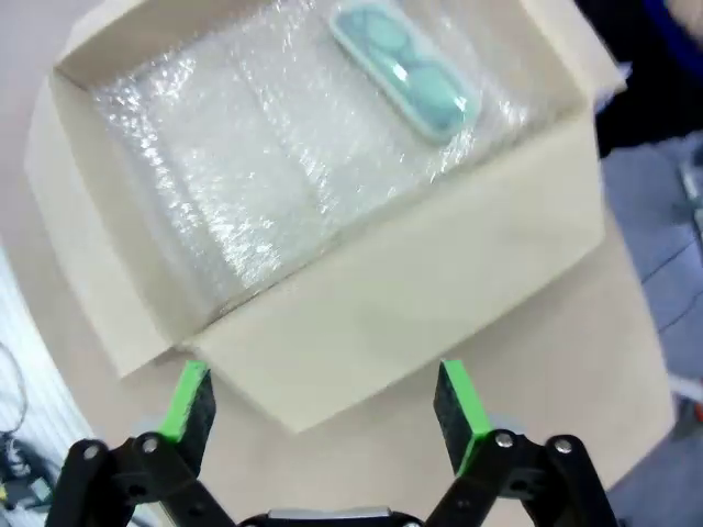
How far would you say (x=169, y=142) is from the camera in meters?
0.318

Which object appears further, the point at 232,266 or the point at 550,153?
the point at 232,266

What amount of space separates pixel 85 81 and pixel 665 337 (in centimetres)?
185.8

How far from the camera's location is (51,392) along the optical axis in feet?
1.529

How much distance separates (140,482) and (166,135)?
1.027ft

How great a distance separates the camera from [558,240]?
11.95 inches

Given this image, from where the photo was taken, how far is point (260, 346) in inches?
10.18

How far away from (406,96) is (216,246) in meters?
0.205

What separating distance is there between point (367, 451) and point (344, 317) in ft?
0.521

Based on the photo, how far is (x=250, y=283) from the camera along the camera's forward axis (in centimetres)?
32.8

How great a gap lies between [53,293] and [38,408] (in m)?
0.308

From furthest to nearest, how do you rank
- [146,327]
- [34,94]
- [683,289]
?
[683,289] > [34,94] > [146,327]

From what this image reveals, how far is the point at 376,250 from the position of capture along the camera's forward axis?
0.828ft

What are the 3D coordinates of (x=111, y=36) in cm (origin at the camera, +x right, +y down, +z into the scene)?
(-19.5, -19.0, 24.0)

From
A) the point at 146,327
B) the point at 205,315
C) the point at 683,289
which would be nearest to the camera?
the point at 146,327

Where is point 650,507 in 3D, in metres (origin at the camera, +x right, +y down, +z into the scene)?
(1.479, 1.171, 1.303)

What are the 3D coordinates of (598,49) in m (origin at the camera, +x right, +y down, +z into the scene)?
(0.237, -0.213, 0.289)

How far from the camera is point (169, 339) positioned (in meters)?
0.233

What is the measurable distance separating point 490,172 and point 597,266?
0.641ft

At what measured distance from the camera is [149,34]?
0.877 ft

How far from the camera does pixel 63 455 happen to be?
1.557 ft

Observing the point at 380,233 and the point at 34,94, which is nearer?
the point at 380,233
